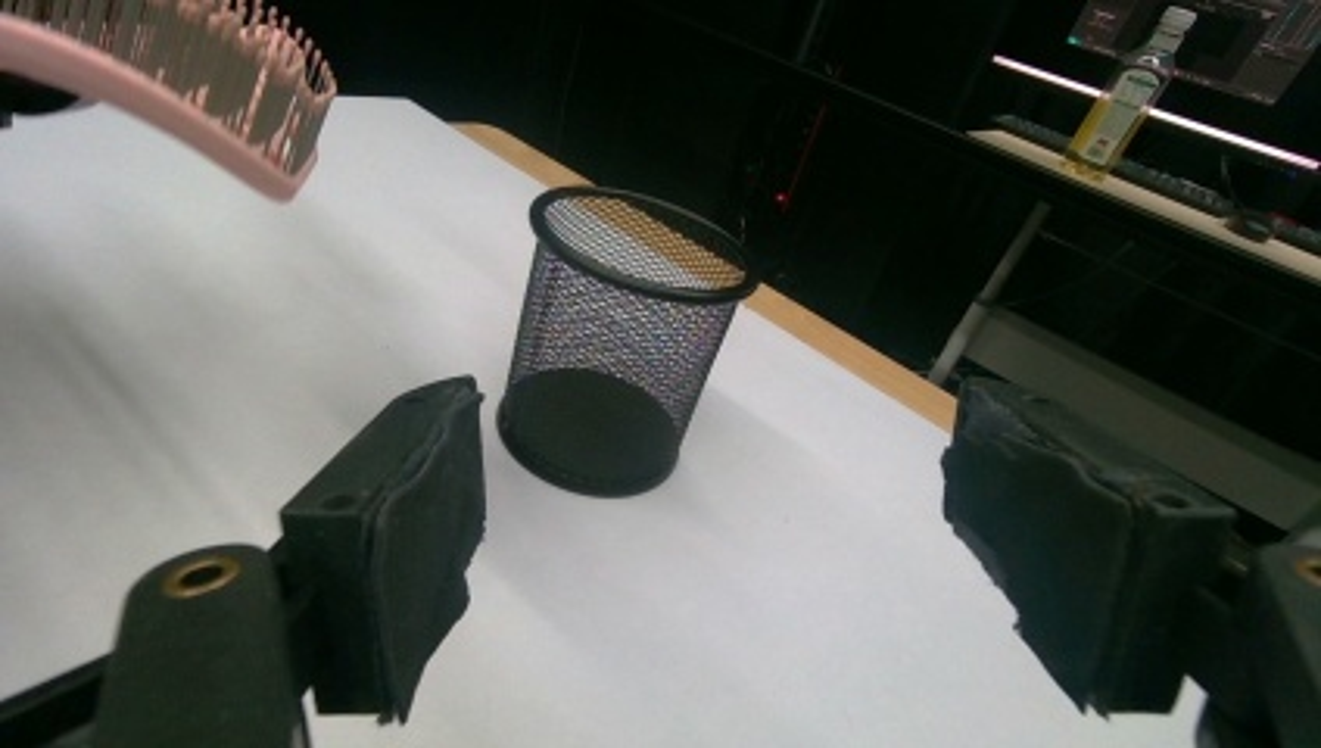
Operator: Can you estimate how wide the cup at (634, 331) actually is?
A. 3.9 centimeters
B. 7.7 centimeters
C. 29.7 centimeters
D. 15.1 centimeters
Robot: B. 7.7 centimeters
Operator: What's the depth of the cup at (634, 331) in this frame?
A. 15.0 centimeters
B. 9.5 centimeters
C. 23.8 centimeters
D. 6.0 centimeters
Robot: C. 23.8 centimeters
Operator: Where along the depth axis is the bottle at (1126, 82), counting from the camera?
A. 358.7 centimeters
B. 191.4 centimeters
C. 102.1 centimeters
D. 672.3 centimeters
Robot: C. 102.1 centimeters
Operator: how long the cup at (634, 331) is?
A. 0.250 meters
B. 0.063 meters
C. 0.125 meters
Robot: C. 0.125 meters
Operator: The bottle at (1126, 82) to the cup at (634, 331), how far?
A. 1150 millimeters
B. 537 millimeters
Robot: A. 1150 millimeters
